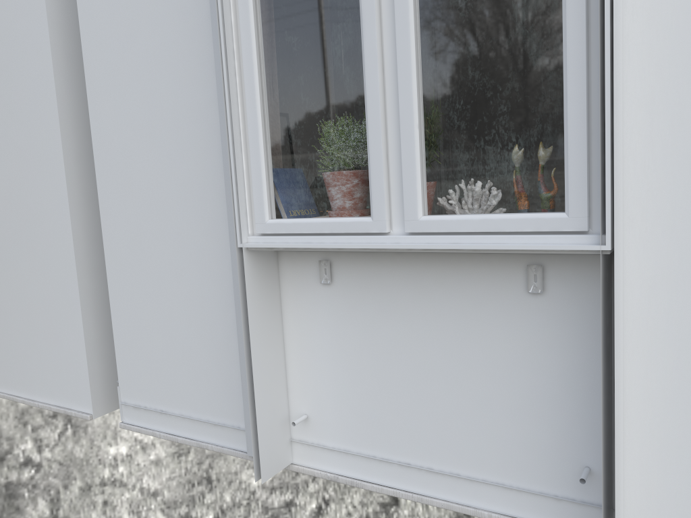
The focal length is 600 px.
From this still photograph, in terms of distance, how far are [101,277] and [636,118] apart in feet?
7.48

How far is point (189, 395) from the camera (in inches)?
92.9

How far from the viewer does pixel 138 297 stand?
2.44 m

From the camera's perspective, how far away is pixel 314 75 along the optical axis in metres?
1.73

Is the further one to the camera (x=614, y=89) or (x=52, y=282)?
(x=52, y=282)

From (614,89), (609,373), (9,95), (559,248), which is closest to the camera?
(614,89)

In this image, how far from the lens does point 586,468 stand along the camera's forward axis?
62.0 inches

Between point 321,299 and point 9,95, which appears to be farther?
point 9,95

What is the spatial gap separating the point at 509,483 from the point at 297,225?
38.0 inches

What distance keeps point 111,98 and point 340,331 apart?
4.33ft

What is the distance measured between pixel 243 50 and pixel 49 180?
133 cm

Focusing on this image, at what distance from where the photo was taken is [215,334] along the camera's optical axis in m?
2.24

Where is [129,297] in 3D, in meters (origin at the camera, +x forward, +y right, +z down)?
(2.47, -0.89, 0.17)

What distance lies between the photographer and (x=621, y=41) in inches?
54.1

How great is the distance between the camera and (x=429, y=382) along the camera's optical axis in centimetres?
180

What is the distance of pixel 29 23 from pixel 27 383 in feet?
5.55

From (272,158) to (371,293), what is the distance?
52 centimetres

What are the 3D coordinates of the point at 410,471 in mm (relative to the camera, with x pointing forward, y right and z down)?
(1873, 204, 671)

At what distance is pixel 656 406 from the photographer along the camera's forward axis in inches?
57.2

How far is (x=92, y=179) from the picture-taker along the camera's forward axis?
269 centimetres

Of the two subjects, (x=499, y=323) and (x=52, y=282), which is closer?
(x=499, y=323)

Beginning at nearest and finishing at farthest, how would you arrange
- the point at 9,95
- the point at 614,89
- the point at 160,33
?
the point at 614,89, the point at 160,33, the point at 9,95

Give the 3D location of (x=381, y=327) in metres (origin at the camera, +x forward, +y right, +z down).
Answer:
(1.86, 0.11, 0.22)
